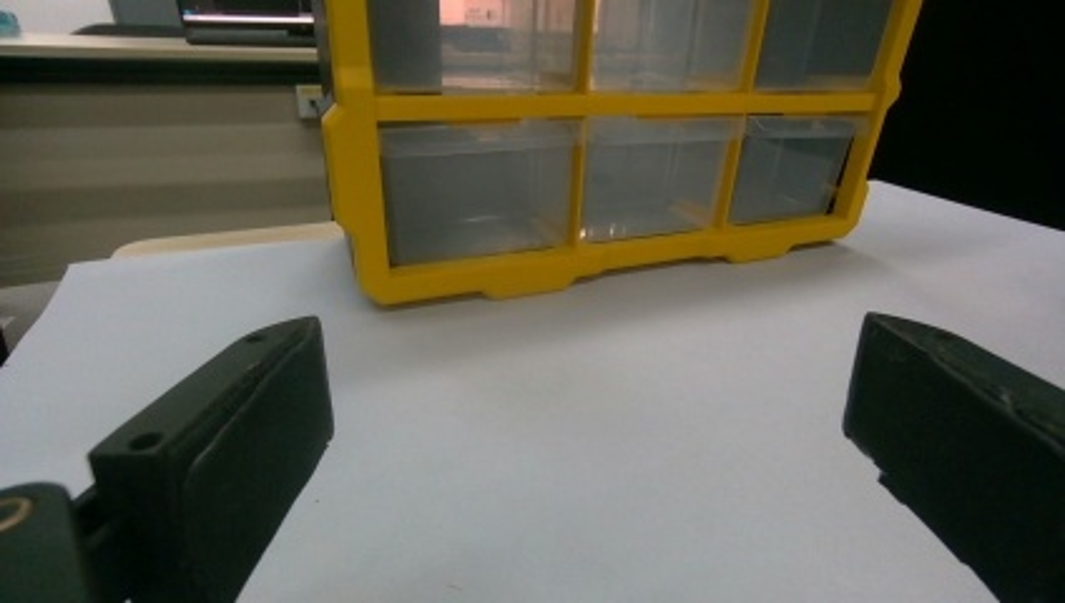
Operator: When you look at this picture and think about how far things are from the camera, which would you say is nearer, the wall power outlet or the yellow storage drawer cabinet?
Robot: The yellow storage drawer cabinet
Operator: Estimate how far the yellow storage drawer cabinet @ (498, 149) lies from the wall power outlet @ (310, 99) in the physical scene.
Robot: 129.8 cm
